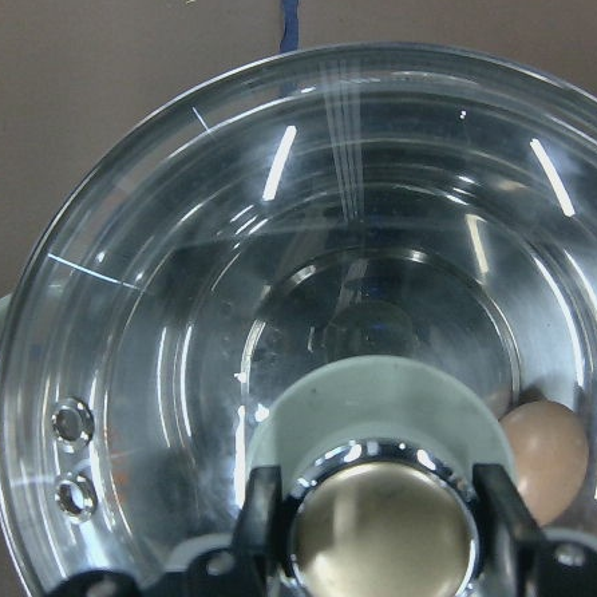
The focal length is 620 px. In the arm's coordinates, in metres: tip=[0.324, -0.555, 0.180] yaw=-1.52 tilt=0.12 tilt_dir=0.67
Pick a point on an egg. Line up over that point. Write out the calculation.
Egg: at (545, 433)
Going straight down, the gripper lands at: (376, 504)
Error right in the image: about 0.071 m
Error up in the image: about -0.008 m, ignoring height (the point only appears above the landing spot because of the viewpoint)
Image right, in the arm's axes = (cos(yaw), sin(yaw)) = (cos(-1.52), sin(-1.52)) = (0.051, -0.999)
Image up, in the arm's axes = (-sin(yaw), cos(yaw)) = (0.999, 0.051)
Move = error right * image right + error up * image up = 0.071 * (0.051, -0.999) + (-0.008) * (0.999, 0.051) = (-0.004, -0.071) m
Target = tip + move = (0.324, -0.555) + (-0.004, -0.071) = (0.320, -0.626) m
Length of the move = sqrt((-0.004)^2 + (-0.071)^2) = 0.071 m
Lined up already (within 0.02 m)? 0.071 >= 0.02, so no
